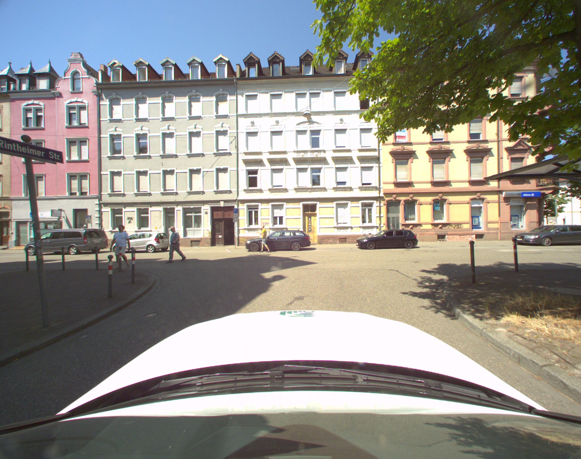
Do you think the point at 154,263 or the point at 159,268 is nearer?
the point at 159,268

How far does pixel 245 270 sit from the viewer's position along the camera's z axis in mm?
8078

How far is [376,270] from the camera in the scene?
750cm

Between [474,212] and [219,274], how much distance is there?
23473 mm

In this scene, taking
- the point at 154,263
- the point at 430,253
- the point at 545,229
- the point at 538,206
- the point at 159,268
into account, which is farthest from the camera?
the point at 538,206

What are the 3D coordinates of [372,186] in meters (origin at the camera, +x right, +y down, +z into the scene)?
(7.15, -3.81, 19.99)

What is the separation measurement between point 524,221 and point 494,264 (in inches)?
693

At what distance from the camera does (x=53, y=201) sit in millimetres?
21296

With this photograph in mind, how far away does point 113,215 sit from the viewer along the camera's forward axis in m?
21.3

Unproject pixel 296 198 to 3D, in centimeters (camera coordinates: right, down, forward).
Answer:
(17, -275, 2028)

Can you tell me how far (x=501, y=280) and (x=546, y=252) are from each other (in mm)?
9404

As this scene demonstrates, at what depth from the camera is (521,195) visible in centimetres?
1937

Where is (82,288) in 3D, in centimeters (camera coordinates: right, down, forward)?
(-579, 163, 594)

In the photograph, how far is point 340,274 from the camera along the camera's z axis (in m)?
6.97

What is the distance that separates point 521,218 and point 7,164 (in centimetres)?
4957

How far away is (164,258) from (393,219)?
61.0ft

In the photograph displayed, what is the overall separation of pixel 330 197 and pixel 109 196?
21.3 meters

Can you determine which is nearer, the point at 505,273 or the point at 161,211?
the point at 505,273

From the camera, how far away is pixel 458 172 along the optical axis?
65.0ft

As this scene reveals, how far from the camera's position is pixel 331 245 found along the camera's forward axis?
745 inches

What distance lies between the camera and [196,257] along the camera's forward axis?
42.1 feet

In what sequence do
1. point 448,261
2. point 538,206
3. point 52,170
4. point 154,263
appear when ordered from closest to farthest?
point 448,261
point 154,263
point 538,206
point 52,170

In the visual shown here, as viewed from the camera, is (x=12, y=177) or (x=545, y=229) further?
(x=12, y=177)
